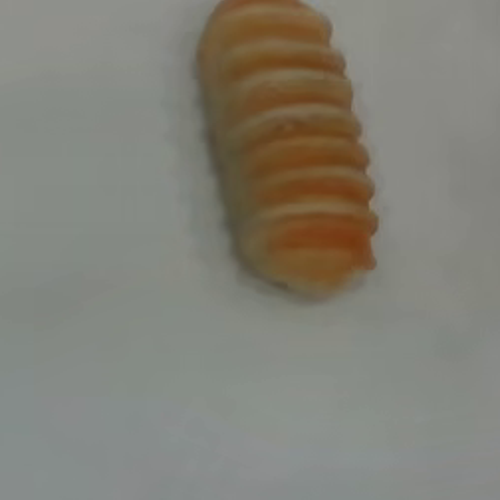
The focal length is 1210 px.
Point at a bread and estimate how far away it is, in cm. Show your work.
Position in the image: (292, 141)
Edge pixels: (210, 160), (359, 123)
Size in pixels = sqrt((359 - 210)^2 + (160 - 123)^2) = 154 px
True size ≈ 6.7 cm
Distance from the camera = focal length * true size / size in pixels = 1210 * 6.7 / 154 = 52.6 cm
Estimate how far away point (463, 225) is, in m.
0.55
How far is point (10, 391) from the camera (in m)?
0.50
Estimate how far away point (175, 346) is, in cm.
51.3
